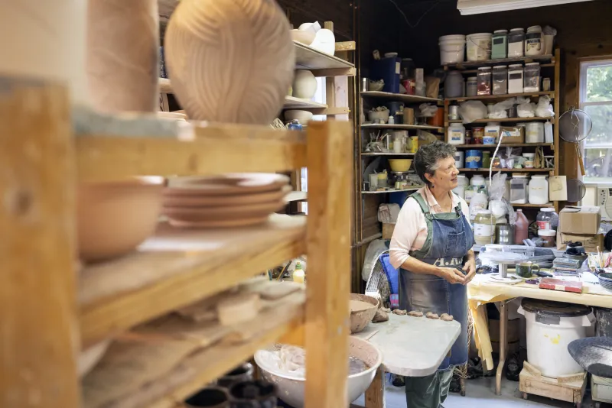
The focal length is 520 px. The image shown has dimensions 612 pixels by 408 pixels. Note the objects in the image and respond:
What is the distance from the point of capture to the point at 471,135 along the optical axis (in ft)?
19.2

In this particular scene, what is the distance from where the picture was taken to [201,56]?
849 mm

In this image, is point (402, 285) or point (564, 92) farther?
point (564, 92)

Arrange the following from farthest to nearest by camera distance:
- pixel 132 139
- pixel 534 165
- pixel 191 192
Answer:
pixel 534 165 > pixel 191 192 > pixel 132 139

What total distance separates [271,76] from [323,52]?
7.57ft

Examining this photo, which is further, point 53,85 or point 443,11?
point 443,11

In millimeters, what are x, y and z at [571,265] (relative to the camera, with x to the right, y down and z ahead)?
(1968, 457, 3881)

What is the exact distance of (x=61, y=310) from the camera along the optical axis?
16.4 inches

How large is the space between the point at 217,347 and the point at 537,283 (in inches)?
134

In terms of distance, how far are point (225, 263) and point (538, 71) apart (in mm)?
5469

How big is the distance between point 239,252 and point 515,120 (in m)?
5.36

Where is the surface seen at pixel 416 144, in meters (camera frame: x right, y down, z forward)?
(1.19, -0.65, 5.63)

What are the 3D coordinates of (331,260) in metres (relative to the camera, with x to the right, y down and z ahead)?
(0.04, 0.10, 0.90)

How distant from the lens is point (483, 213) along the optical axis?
5.21 metres

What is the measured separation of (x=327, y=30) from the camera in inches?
127

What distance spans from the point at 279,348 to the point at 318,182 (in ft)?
4.25

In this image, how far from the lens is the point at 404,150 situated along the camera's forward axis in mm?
5547

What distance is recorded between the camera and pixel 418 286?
321 centimetres

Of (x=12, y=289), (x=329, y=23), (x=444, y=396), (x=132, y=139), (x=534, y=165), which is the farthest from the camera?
(x=534, y=165)

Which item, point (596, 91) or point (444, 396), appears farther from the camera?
point (596, 91)

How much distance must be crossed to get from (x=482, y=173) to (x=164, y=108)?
4412 mm

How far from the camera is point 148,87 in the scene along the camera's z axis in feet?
2.89

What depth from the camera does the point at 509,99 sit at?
562 centimetres
